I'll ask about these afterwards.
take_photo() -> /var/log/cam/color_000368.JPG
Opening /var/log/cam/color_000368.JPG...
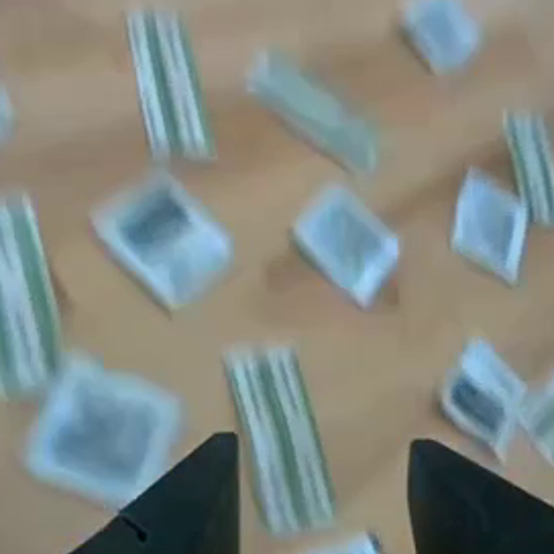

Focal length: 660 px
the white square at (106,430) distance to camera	27.0cm
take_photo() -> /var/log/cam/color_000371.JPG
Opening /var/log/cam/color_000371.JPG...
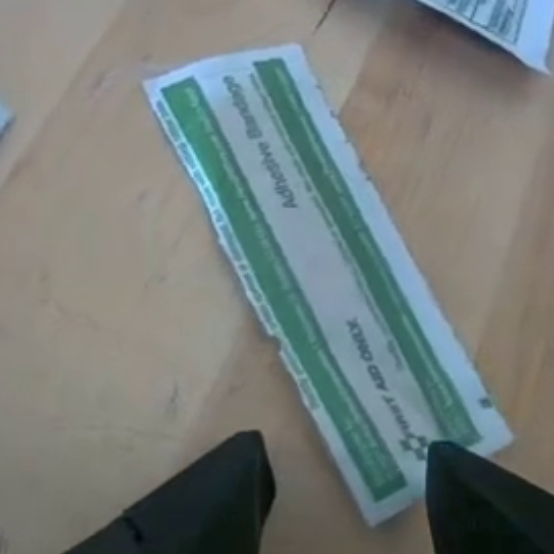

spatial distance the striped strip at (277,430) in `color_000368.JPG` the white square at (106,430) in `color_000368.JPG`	7.4cm
